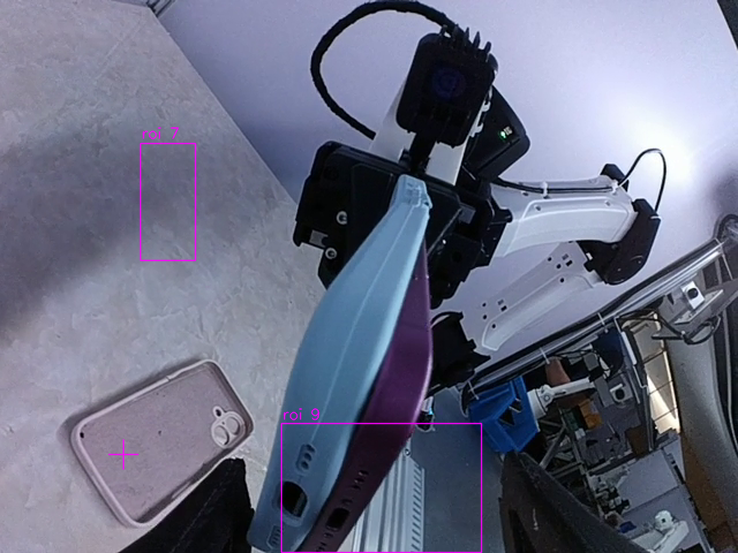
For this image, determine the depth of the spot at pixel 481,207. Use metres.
Roughly 0.218 m.
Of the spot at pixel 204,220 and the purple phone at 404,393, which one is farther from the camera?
I'd go with the spot at pixel 204,220.
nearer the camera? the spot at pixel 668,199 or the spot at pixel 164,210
The spot at pixel 164,210 is nearer the lens.
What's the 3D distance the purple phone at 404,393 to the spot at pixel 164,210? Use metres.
Just about 0.380 m.
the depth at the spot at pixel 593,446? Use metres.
The depth is 3.221 m.
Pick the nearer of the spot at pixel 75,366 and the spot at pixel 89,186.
Looks like the spot at pixel 75,366.
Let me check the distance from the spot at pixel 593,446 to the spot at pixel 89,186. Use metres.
Close to 4.111 m.
